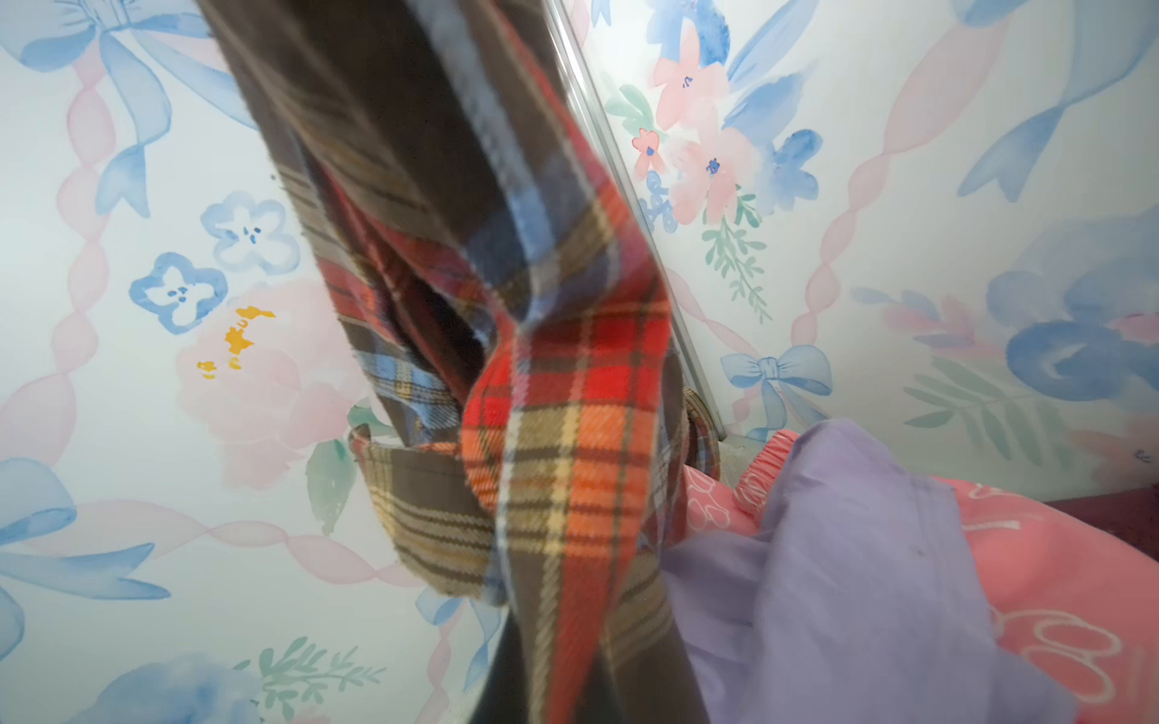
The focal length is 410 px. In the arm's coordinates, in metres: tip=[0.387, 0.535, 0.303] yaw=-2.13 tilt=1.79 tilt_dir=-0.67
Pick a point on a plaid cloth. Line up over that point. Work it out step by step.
Plaid cloth: at (569, 466)
Going straight down, the gripper lands at: (544, 594)
Offset right in the image ~ 0.021 m
Offset up in the image ~ -0.016 m, ignoring height (the point only appears above the landing spot because of the viewpoint)
Image right, in the arm's axes = (cos(yaw), sin(yaw)) = (cos(-2.13), sin(-2.13)) = (-0.531, -0.848)
Image up, in the arm's axes = (-sin(yaw), cos(yaw)) = (0.848, -0.531)
Move = offset right * image right + offset up * image up = 0.021 * (-0.531, -0.848) + (-0.016) * (0.848, -0.531) = (-0.025, -0.009) m
Target = tip + move = (0.387, 0.535) + (-0.025, -0.009) = (0.362, 0.526) m
Length of the move = sqrt((-0.025)**2 + (-0.009)**2) = 0.027 m
Already lined up (within 0.02 m)? 0.027 >= 0.02, so no
